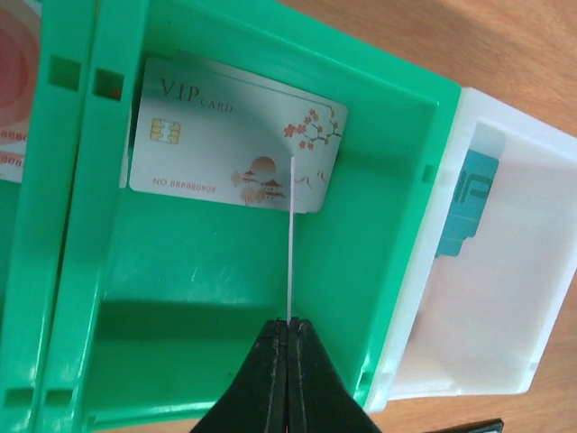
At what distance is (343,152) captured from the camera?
0.590 feet

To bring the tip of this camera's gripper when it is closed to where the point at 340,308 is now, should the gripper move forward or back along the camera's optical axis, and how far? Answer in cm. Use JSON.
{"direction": "forward", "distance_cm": 6.9}

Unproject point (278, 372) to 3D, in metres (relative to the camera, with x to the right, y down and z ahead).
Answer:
(-0.001, 0.031, 0.068)

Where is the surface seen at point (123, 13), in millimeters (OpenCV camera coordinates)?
(-40, -49, 86)

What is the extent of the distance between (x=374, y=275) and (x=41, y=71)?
12.9 cm

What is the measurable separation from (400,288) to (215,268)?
0.322ft

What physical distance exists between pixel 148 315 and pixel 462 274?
0.204m

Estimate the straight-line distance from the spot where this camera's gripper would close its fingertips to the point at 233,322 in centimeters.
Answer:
11.9

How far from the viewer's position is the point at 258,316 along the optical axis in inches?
8.33

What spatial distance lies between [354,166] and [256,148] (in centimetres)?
4.8

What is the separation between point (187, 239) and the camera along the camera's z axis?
183 mm

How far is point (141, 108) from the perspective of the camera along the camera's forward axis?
0.465 ft

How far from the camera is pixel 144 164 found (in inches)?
5.81

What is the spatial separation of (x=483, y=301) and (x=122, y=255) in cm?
22.0

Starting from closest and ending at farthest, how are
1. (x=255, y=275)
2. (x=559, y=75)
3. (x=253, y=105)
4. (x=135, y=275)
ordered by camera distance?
1. (x=253, y=105)
2. (x=135, y=275)
3. (x=255, y=275)
4. (x=559, y=75)

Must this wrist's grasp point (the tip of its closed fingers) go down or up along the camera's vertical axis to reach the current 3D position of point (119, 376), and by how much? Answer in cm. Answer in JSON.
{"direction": "down", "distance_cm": 4.0}

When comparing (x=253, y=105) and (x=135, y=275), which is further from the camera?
(x=135, y=275)

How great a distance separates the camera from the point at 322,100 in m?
0.169

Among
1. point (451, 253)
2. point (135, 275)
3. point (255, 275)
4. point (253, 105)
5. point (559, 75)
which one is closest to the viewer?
point (253, 105)

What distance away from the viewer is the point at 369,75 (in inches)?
4.58

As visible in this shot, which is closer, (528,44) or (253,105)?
(253,105)

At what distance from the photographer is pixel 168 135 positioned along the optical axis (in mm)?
148

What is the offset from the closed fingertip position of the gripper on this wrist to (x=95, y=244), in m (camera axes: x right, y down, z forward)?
(-0.053, -0.025, 0.001)

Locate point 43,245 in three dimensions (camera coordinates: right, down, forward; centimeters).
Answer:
(-6.3, 0.8, 9.1)

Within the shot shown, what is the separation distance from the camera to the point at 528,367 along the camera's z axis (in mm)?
201

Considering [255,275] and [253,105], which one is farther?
[255,275]

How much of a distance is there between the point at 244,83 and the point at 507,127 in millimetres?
112
